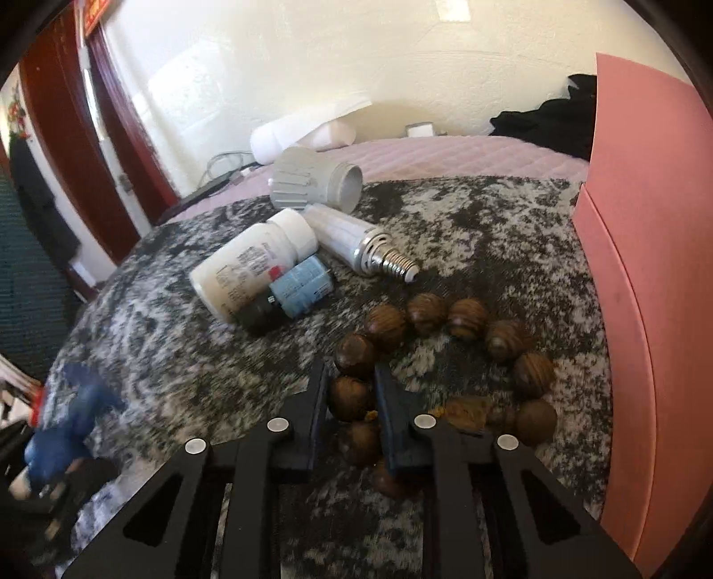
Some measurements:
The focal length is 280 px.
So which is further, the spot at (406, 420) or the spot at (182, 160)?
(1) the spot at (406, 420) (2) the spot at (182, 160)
(2) the spot at (182, 160)
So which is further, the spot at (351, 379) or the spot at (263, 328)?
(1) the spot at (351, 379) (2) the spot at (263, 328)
(2) the spot at (263, 328)
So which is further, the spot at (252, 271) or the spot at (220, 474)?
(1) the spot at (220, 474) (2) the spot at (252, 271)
(2) the spot at (252, 271)
